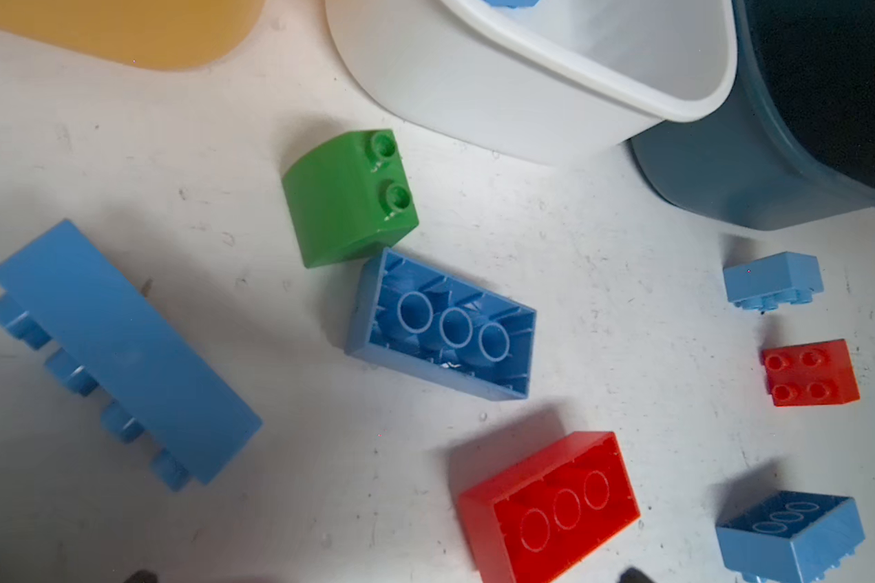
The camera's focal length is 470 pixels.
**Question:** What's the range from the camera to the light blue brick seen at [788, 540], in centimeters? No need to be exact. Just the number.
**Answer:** 20

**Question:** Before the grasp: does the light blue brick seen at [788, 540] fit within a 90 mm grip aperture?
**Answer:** yes

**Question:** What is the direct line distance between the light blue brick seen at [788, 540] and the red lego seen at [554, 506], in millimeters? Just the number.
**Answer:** 127

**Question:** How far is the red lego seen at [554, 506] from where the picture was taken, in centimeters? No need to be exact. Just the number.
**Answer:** 16

